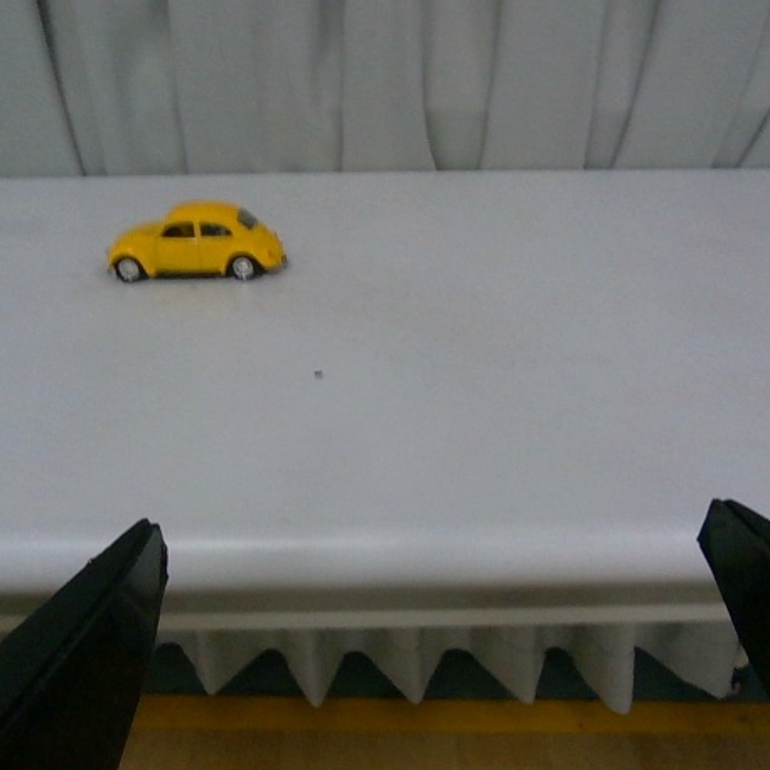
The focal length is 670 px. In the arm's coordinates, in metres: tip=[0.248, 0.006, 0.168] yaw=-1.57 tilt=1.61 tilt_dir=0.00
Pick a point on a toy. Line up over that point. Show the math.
Toy: at (203, 238)
Spot straight below the gripper: below the image
Error right in the image ≈ -0.115 m
Error up in the image ≈ 0.391 m
Image right, in the arm's axes = (cos(yaw), sin(yaw)) = (cos(-1.57), sin(-1.57)) = (0.001, -1.000)
Image up, in the arm's axes = (-sin(yaw), cos(yaw)) = (1.000, 0.001)
Move = error right × image right + error up × image up = -0.115 × (0.001, -1.000) + 0.391 × (1.000, 0.001) = (0.391, 0.115) m
Goal = tip + move = (0.248, 0.006) + (0.391, 0.115) = (0.639, 0.121) m
Distance to move = √(0.391² + 0.115²) = 0.408 m
Lined up to begin with (within 0.02 m)? 0.408 ≥ 0.02, so no
